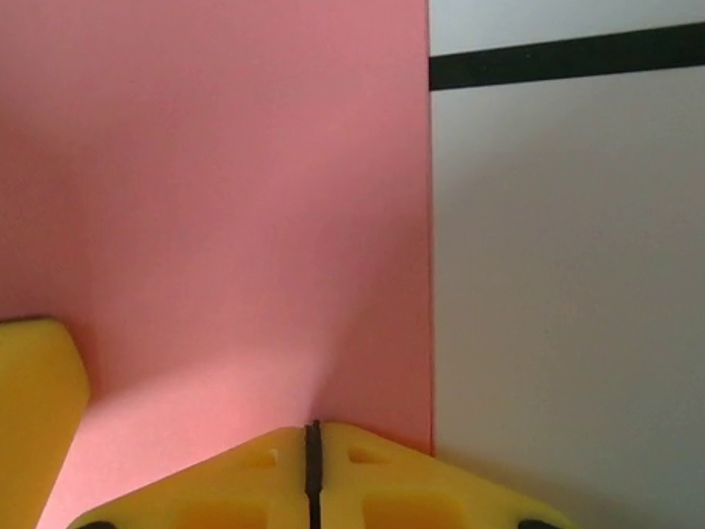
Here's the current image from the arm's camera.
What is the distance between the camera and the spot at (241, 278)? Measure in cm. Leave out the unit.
9
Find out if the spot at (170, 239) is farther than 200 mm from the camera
No.
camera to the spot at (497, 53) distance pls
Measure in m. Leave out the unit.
0.07
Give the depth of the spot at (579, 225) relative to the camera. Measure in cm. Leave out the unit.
7
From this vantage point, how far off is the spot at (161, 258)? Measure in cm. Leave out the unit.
10
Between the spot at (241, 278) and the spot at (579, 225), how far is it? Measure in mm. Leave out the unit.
47
